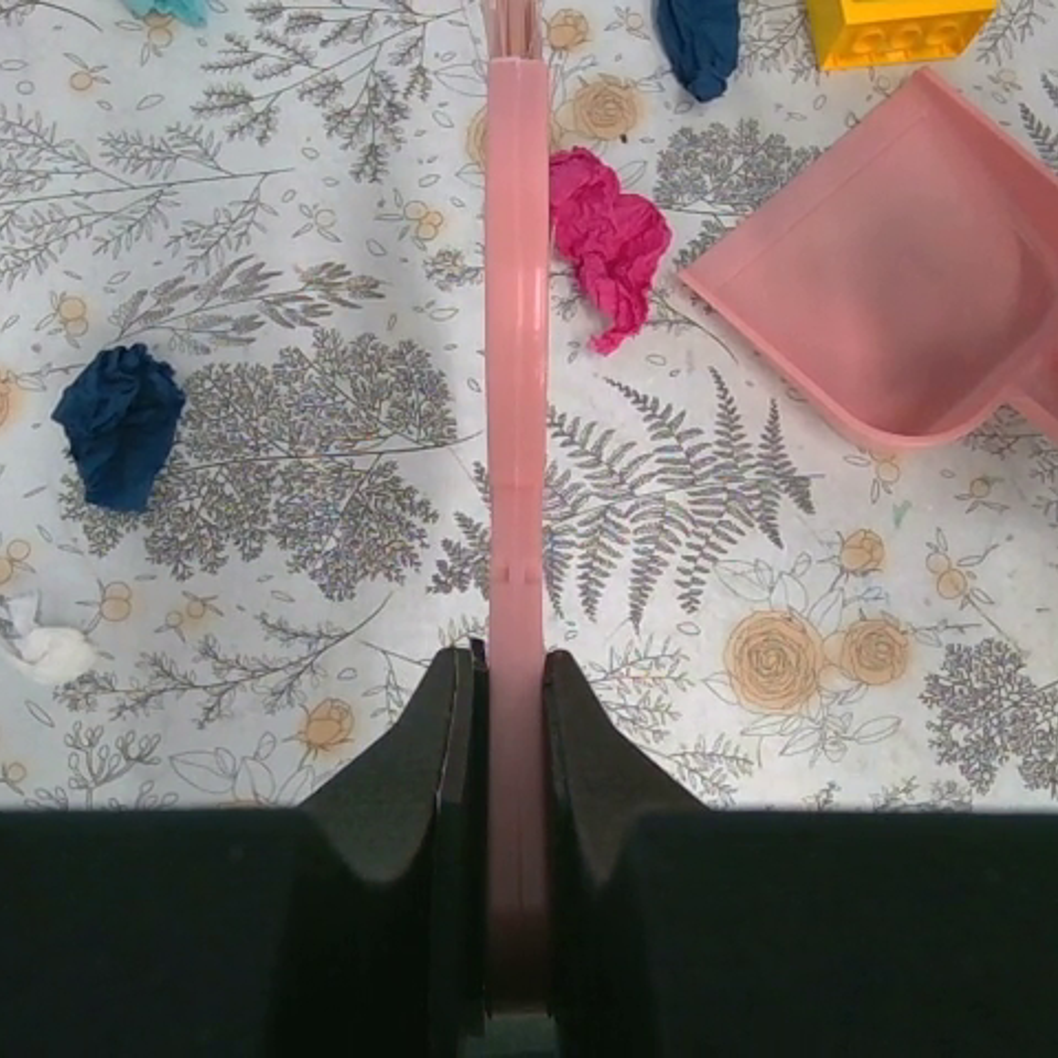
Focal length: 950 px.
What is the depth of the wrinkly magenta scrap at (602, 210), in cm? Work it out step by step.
Real size ≈ 7.7 cm
Edge pixels: (579, 147), (644, 323)
Size in pixels = √((644 - 579)² + (323 - 147)²) = 188 px
Distance from the camera = focal length × real size / size in pixels = 950 × 7.7 / 188 = 38.9 cm
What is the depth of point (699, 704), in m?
0.369
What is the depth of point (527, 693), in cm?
13.5
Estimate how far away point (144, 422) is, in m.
0.363
